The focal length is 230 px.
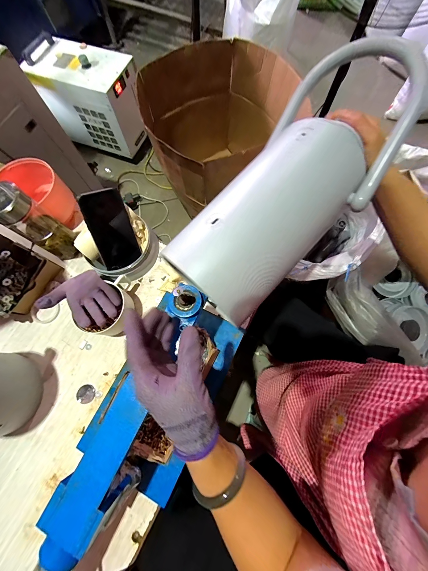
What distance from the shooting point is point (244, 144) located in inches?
55.65

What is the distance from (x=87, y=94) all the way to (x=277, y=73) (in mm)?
924

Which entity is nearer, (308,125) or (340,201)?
(308,125)

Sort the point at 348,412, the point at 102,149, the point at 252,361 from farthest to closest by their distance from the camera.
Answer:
the point at 102,149, the point at 252,361, the point at 348,412

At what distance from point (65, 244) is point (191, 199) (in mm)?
610

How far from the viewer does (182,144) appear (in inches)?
55.72

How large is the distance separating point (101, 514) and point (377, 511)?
306 millimetres

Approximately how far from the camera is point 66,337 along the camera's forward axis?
0.523 m

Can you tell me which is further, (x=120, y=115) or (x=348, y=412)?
(x=120, y=115)

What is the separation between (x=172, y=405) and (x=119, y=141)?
5.196 feet

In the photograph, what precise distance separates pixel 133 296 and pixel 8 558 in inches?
19.92

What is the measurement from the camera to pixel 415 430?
0.230 meters

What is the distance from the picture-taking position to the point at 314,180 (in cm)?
33.8

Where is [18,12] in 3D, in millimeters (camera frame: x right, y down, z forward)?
(-953, -1330, 1124)

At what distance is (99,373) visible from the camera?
49.4cm

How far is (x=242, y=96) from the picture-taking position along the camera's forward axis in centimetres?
116.2

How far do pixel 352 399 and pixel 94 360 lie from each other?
48.5 cm

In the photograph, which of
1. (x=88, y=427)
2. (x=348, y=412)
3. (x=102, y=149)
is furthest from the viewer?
(x=102, y=149)

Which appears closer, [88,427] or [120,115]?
[88,427]

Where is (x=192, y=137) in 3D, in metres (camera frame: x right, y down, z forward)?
(-0.130, -0.896, 1.395)

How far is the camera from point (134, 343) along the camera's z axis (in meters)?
0.245

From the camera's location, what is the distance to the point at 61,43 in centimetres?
121.8

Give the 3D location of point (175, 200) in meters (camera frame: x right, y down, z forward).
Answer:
(-0.231, -0.510, 1.391)
